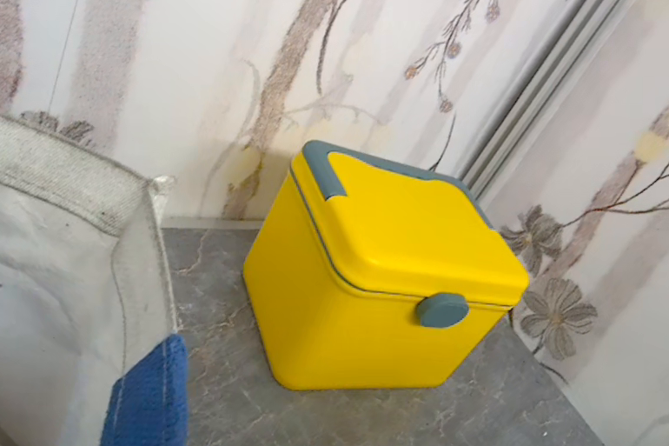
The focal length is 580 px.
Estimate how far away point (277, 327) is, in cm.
49.2
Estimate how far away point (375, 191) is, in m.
0.494
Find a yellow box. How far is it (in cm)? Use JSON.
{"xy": [380, 268], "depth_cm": 42.5}
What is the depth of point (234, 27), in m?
0.521
